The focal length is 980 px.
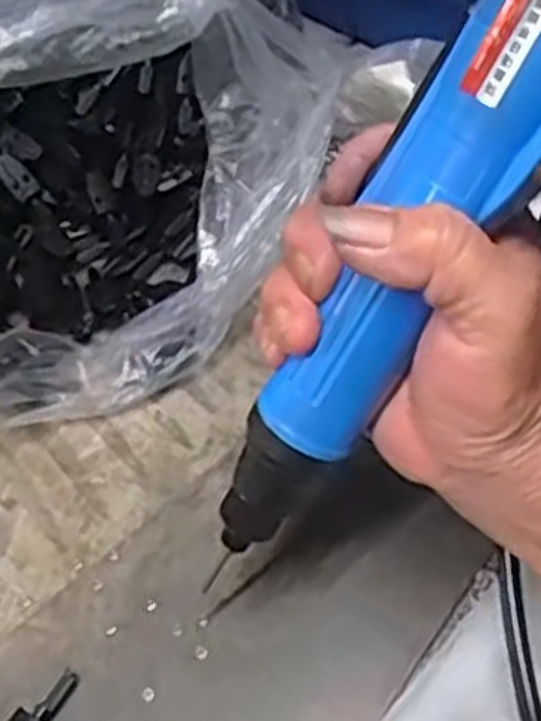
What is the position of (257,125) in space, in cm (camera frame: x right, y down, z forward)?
(-0.5, -10.0, 41.3)

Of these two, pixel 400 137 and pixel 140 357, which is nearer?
pixel 400 137

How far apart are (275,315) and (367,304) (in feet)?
0.095

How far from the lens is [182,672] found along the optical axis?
34.5 cm

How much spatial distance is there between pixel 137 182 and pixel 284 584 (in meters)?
0.197

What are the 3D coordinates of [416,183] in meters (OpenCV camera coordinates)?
(0.039, -0.047, 0.257)

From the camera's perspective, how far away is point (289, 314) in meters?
0.280

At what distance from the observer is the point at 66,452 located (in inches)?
15.94

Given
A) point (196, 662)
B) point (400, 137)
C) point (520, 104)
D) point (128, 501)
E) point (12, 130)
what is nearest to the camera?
point (520, 104)

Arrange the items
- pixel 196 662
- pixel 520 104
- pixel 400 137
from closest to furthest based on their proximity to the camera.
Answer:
pixel 520 104 < pixel 400 137 < pixel 196 662

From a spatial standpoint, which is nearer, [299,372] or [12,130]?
[299,372]

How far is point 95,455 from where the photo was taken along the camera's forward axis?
1.323ft

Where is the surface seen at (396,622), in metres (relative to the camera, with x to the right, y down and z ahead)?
(0.044, 0.092, 0.351)

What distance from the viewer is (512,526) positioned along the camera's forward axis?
28.9cm

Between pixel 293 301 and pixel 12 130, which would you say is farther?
pixel 12 130

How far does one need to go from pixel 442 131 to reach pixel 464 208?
2.1cm

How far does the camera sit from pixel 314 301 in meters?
0.280

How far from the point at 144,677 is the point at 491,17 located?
243 millimetres

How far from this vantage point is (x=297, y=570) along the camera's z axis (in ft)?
1.203

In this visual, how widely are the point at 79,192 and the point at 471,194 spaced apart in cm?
25.2

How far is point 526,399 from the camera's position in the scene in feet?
0.865

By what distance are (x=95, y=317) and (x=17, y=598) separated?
12.6 centimetres

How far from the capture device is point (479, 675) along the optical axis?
32.3 centimetres
